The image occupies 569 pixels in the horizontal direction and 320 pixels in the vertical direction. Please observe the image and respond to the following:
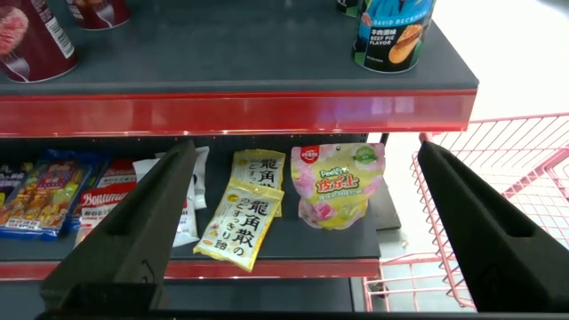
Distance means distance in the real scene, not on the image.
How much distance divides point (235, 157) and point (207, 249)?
0.26 m

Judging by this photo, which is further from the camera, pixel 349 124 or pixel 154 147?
pixel 154 147

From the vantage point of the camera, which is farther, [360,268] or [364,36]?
[360,268]

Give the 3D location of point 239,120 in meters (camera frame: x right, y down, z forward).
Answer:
(-0.041, -0.038, 0.279)

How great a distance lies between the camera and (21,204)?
0.66m

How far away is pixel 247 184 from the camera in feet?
2.33

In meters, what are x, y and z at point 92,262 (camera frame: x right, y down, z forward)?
(-0.045, 0.024, 0.069)

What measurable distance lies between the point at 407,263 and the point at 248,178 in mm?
781

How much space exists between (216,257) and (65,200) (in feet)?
1.27

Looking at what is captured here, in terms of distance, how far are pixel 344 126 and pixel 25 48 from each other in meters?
0.30

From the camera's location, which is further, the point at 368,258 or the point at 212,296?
the point at 212,296

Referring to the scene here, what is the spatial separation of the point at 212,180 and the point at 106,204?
0.785 feet

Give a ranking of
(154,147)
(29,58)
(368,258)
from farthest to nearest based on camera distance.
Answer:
(154,147), (368,258), (29,58)

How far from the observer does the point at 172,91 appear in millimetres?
270

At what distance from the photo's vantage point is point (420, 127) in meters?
0.29

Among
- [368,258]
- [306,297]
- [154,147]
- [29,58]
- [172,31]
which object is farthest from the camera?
[306,297]

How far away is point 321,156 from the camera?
1.792ft

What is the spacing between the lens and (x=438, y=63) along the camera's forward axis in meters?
0.30

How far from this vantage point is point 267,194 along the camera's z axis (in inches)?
27.42

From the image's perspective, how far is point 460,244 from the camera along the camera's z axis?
9.9 cm

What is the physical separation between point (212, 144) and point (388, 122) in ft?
1.98

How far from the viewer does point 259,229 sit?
0.63m

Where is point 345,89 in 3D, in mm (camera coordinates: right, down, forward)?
(58, -66, 272)
